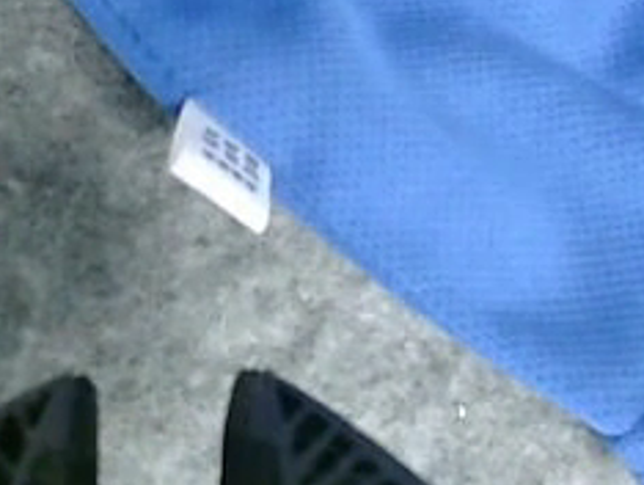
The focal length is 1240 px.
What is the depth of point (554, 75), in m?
0.18
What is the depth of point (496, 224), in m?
0.18
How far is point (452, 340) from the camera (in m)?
0.18
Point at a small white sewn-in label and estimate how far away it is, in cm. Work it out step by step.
Pixel: (224, 163)
Edge pixels: (174, 131), (271, 203)
Span in pixels = √((271 - 174)² + (203 - 131)²) = 121 px
Actual span ≈ 1.7 cm
Distance from the camera = focal length × actual span / span in pixels = 1240 × 1.7 / 121 = 17.4 cm
